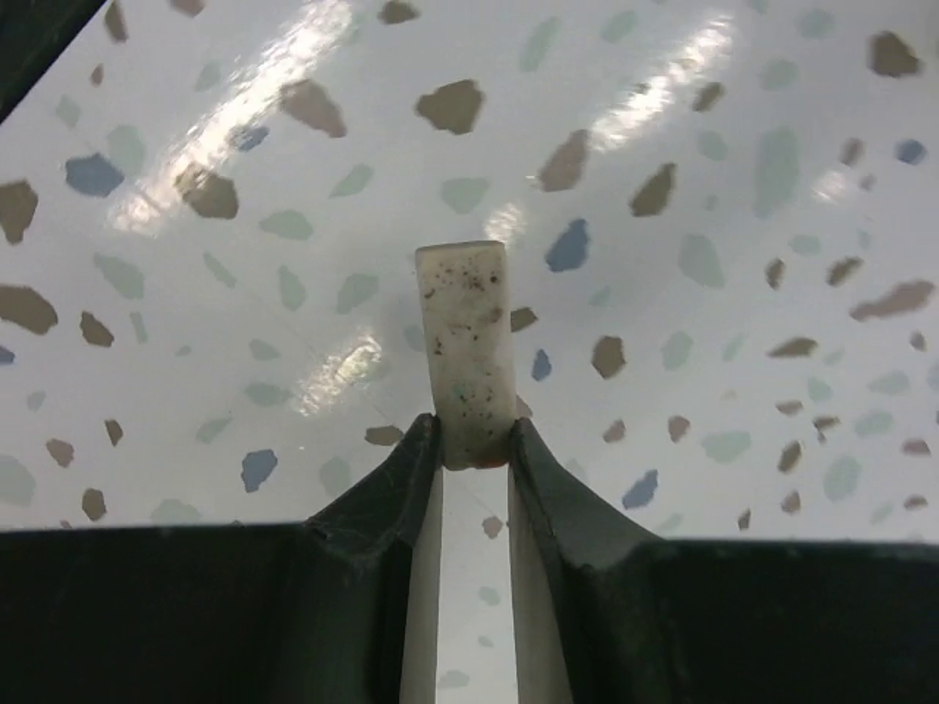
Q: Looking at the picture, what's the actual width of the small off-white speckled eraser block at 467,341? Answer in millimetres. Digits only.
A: 19
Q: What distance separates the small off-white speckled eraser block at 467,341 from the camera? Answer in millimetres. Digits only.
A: 130
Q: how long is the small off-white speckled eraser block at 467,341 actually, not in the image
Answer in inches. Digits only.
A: 2.1
